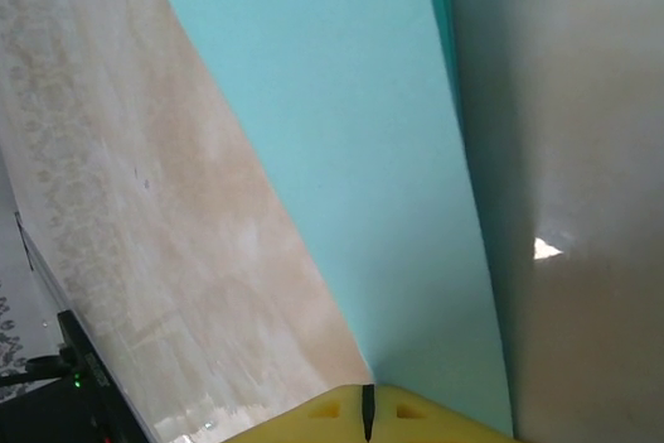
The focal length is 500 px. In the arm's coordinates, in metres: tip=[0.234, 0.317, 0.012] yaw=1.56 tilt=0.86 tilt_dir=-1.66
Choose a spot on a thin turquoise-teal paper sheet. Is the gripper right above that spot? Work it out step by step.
Thin turquoise-teal paper sheet: at (308, 17)
Where the gripper would land: (383, 404)
Error right in the image: about -0.011 m
Error up in the image: about 0.069 m
Image right, in the arm's axes = (cos(yaw), sin(yaw)) = (cos(1.56), sin(1.56)) = (0.011, 1.000)
Image up, in the arm's axes = (-sin(yaw), cos(yaw)) = (-1.000, 0.011)
Move = error right * image right + error up * image up = -0.011 * (0.011, 1.000) + 0.069 * (-1.000, 0.011) = (-0.069, -0.010) m
Target = tip + move = (0.234, 0.317) + (-0.069, -0.010) = (0.165, 0.307) m
Length of the move = sqrt((-0.069)^2 + (-0.010)^2) = 0.070 m
Lined up (within 0.02 m)? 0.070 >= 0.02, so no
